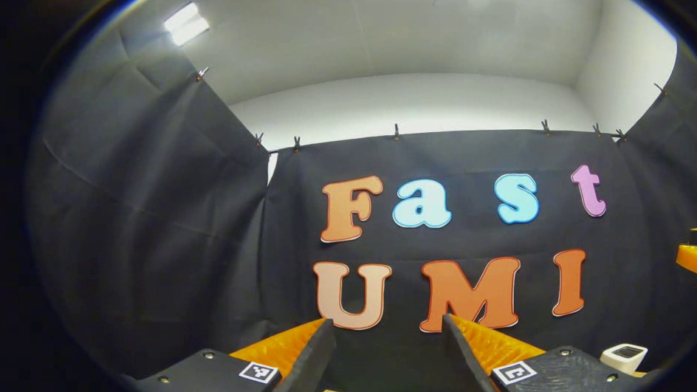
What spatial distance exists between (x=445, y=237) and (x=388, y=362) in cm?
59.2

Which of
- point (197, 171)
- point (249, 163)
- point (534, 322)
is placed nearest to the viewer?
point (534, 322)

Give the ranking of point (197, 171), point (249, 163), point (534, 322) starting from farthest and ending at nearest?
point (249, 163) → point (197, 171) → point (534, 322)

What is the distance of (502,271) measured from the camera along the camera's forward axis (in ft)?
2.19

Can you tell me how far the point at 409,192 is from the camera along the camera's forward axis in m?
0.96

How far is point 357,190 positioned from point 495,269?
683 millimetres

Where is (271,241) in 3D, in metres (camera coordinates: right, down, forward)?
(-0.362, 0.235, 1.034)

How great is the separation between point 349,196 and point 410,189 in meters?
0.27

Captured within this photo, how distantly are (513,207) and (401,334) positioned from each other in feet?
2.33

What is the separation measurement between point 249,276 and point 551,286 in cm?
120.5

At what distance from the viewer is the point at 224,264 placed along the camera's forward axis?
2.783 feet

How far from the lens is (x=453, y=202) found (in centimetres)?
87.7

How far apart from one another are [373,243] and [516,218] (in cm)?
58.7

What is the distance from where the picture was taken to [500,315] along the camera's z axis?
1.981 ft

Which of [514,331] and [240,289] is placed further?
[240,289]

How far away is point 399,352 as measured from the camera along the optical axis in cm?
65.7

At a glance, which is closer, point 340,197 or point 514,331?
point 514,331

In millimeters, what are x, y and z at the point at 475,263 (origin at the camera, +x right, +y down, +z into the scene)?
(442, 276, 718)

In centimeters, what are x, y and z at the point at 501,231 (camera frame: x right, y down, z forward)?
(57.3, 15.2, 74.5)

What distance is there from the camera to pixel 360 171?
3.603ft

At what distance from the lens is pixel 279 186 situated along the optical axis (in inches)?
46.73

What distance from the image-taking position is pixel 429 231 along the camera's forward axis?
33.16 inches

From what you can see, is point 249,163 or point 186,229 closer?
point 186,229
